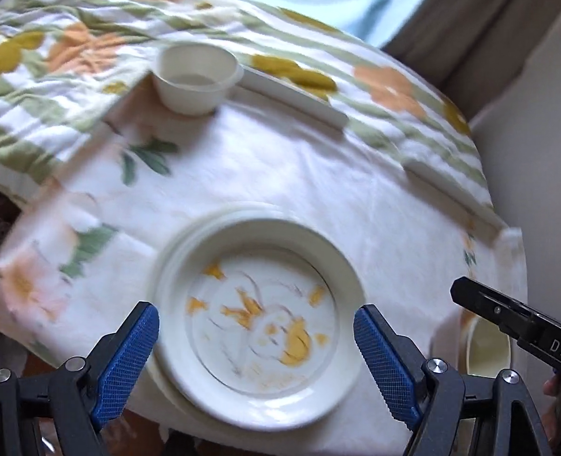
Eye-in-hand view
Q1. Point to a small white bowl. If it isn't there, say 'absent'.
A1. x=196, y=78

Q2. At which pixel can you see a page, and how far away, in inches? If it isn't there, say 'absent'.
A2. absent

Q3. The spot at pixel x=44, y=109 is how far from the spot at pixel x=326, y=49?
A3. Roughly 35.2 inches.

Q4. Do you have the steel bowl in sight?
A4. No.

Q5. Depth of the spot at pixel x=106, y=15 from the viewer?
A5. Roughly 22.9 inches.

